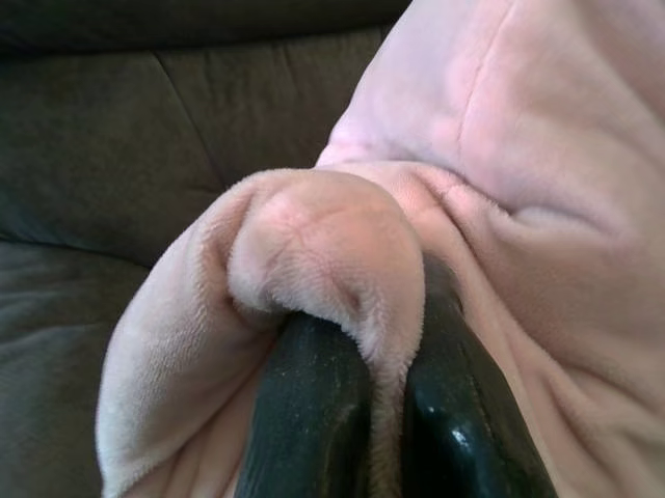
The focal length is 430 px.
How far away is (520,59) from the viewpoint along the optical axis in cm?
9.5

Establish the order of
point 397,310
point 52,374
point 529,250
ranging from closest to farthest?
point 397,310 < point 529,250 < point 52,374

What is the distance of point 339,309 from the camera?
0.200 feet

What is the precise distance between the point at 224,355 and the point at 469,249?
0.198 feet

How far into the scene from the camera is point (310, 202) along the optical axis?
6.5 cm

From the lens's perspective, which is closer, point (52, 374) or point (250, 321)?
point (250, 321)

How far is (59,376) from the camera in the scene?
35.4 cm

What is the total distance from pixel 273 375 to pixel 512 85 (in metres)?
0.082

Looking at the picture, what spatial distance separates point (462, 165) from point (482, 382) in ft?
0.211

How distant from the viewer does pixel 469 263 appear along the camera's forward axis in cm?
9.8

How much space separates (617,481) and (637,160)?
0.233 ft

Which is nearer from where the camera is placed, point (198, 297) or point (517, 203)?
point (198, 297)

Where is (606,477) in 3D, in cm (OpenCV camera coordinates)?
(6.1, 5.2, 9.3)

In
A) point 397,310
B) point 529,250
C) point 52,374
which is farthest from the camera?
point 52,374

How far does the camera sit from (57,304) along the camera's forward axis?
1.390 feet

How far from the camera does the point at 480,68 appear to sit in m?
0.100

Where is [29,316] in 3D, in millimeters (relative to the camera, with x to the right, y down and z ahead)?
(-292, 71, 404)

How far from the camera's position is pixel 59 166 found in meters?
0.448

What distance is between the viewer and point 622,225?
8.4 centimetres

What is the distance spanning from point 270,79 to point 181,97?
0.376 ft

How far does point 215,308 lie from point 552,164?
76 millimetres

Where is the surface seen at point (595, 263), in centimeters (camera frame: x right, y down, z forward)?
(5.5, 0.4, 8.8)
